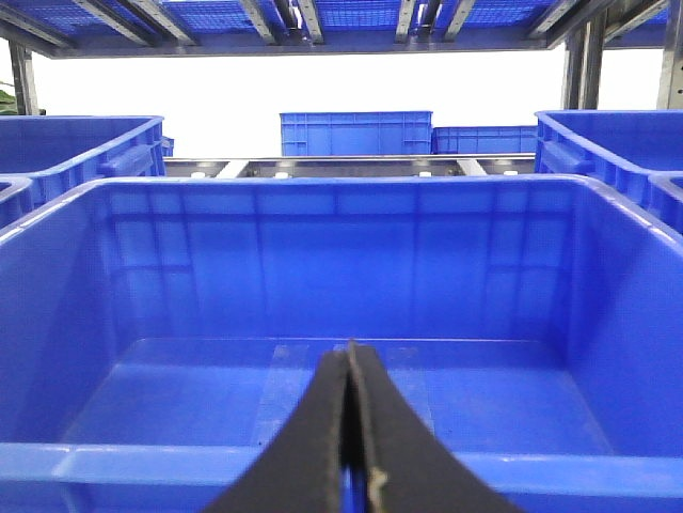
- range to point (x=554, y=140) (m): 0.658
- point (x=232, y=25) / point (x=105, y=375) distance (m): 1.733
- point-to-point distance point (x=554, y=140)–point (x=672, y=472) (m): 0.557
- distance from camera to point (x=120, y=224) (m): 0.467
- point (x=105, y=375)/point (x=232, y=25) farther from lens: point (x=232, y=25)
